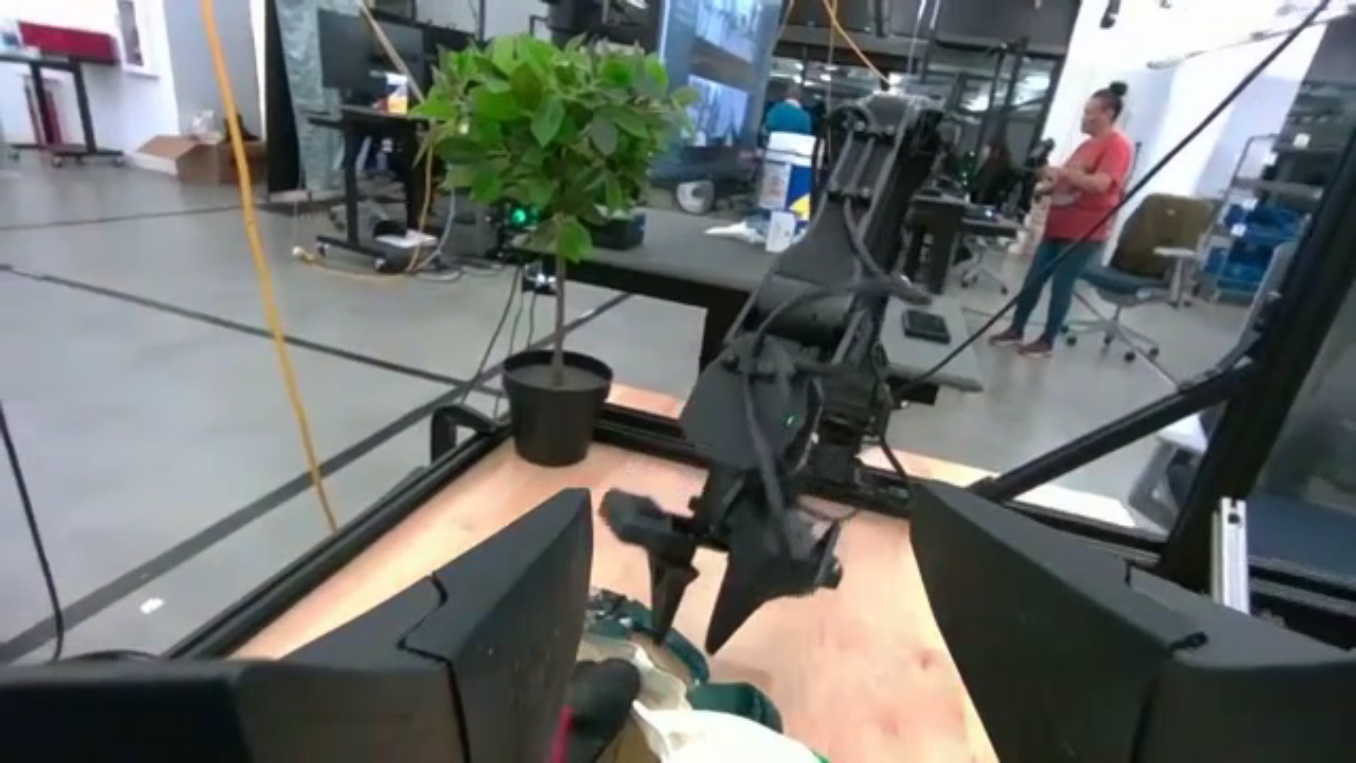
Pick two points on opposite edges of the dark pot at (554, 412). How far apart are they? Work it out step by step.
Real size ≈ 9.8 cm
Edge pixels: (509, 407), (600, 407)
Size in pixels = 600 − 509 = 91 px
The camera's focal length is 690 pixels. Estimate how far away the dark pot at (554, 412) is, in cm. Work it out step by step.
Distance = focal length × real size ÷ size in pixels = 690 × 9.8 ÷ 91 = 74.3 cm
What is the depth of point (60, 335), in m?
2.973
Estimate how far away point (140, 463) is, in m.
2.187
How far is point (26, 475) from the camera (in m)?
2.039
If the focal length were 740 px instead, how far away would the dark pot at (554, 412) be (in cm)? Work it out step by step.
Distance = focal length × real size ÷ size in pixels = 740 × 9.8 ÷ 91 = 79.7 cm
